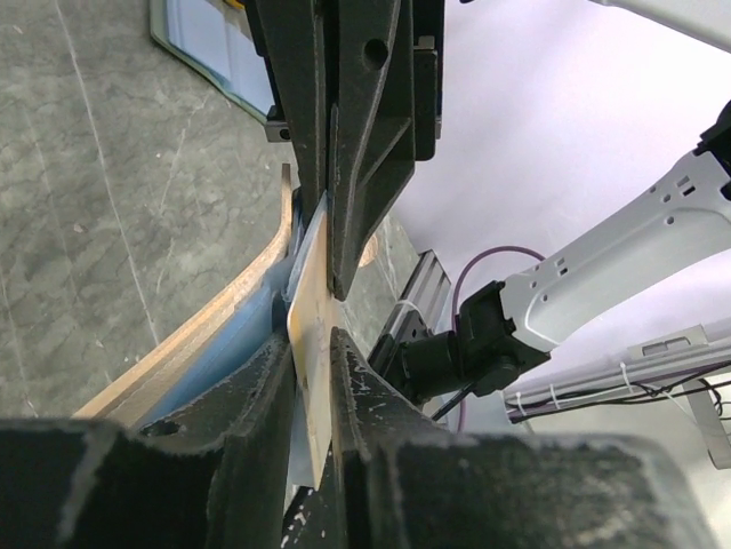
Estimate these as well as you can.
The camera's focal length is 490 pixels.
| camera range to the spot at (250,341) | 13 cm |
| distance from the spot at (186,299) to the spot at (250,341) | 22 cm |
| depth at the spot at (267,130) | 23 cm |
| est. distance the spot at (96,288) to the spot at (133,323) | 3 cm |
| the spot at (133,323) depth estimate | 28 cm |
